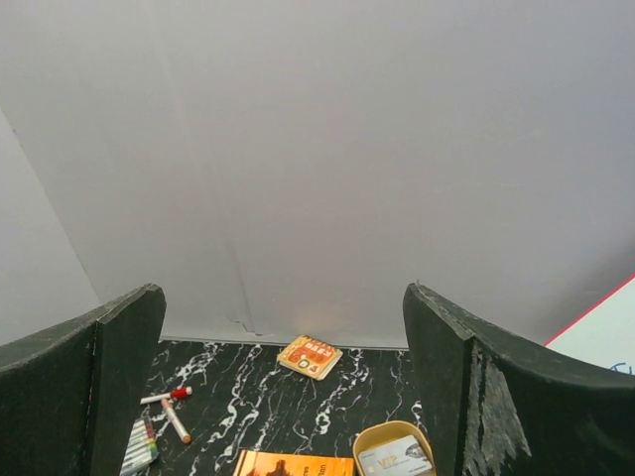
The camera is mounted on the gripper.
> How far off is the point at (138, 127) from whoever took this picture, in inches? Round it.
31
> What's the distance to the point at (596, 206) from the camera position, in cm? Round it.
64
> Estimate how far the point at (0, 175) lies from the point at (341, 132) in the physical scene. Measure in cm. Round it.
67
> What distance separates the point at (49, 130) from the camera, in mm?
833
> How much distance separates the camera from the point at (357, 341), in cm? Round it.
88
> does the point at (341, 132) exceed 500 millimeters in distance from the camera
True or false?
true
